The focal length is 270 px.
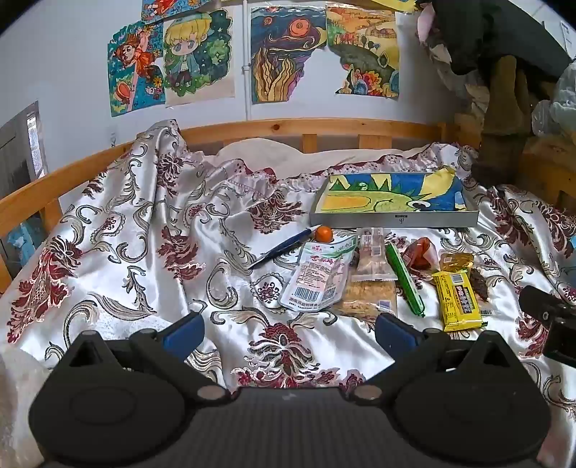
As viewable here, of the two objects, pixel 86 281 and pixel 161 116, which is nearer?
pixel 86 281

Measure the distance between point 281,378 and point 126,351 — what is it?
0.591ft

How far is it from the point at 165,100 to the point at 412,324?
99.0cm

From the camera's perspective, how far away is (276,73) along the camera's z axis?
0.794 m

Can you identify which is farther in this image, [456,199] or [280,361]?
[456,199]

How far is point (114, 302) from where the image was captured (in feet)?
0.726

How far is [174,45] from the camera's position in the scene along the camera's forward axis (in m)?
0.718

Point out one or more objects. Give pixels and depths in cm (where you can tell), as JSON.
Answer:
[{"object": "wooden bed rail", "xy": [306, 126], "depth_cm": 82.3}, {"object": "yellow bar", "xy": [457, 301], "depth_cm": 28.9}, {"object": "clear cracker pack", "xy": [373, 267]}, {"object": "white pouch", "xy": [318, 277], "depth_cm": 37.9}, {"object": "grey tray", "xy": [394, 218], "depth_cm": 48.7}, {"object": "green stick", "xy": [405, 279], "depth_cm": 35.1}]

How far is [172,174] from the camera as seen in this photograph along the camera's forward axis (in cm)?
63.8

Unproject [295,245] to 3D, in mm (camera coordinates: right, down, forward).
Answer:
(14, 21, 496)

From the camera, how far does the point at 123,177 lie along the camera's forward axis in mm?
483

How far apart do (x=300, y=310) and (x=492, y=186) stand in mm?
561

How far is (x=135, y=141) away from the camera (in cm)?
59.9

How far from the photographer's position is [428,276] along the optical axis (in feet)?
1.242

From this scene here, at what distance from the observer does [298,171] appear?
31.03 inches

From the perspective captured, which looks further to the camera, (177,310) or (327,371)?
(177,310)

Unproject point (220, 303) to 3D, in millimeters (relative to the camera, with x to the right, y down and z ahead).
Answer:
(-88, 90, 333)

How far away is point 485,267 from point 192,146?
2.878 ft
